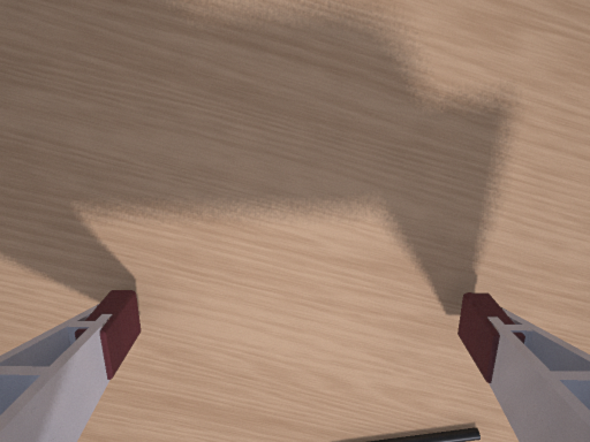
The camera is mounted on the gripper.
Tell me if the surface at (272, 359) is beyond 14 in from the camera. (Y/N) N
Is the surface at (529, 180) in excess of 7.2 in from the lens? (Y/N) N
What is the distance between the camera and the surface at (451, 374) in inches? 6.4 in
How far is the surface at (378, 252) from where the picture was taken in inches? 5.6 in
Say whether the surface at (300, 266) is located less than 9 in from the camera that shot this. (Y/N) Y
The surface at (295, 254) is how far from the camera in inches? 5.6 in
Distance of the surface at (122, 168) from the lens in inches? 5.2 in
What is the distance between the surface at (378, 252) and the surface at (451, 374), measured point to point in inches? 2.3 in
